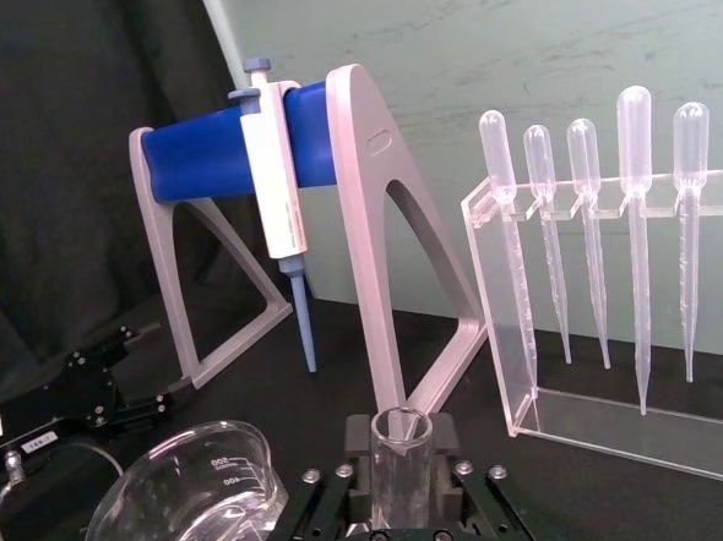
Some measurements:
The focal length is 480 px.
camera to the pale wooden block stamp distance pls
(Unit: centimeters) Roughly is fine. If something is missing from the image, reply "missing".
missing
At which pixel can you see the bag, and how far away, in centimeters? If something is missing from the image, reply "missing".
missing
Give the pixel coordinates of an upright test tube. If something is missing from the image, reply "missing".
(401, 464)
